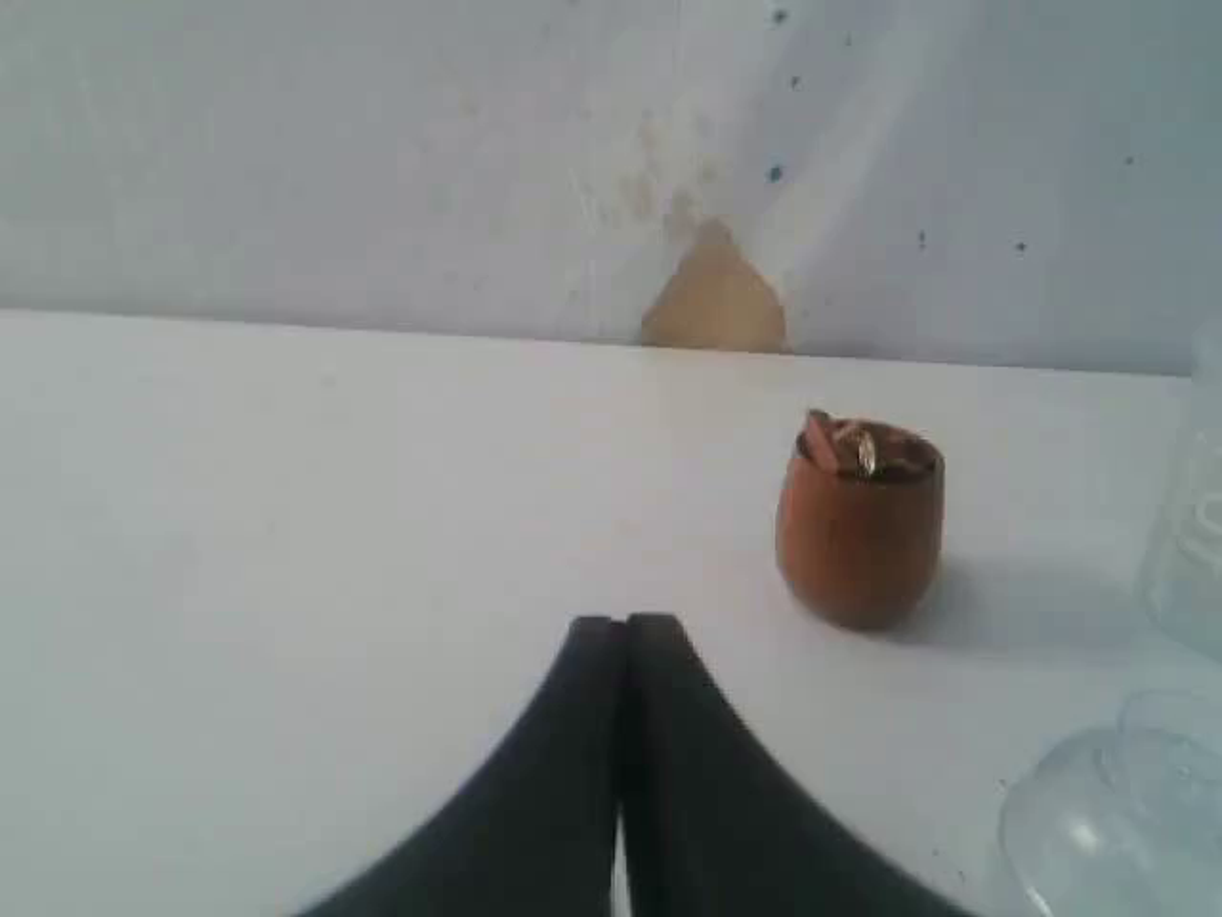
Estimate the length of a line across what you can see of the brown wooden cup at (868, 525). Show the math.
Real span ≈ 7.2 cm
Opposite edges: (777, 521), (939, 529)
Span in pixels = √((939 - 777)² + (529 - 521)²) = 162 px
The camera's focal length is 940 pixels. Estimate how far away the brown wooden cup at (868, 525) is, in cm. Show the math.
Distance = focal length · real span / span in pixels = 940 · 7.2 / 162 = 41.8 cm
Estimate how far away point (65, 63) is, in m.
0.678
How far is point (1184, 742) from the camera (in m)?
0.351
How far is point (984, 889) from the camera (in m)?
0.319
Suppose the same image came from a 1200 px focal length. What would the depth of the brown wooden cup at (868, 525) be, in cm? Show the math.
Distance = focal length · real span / span in pixels = 1200 · 7.2 / 162 = 53.3 cm
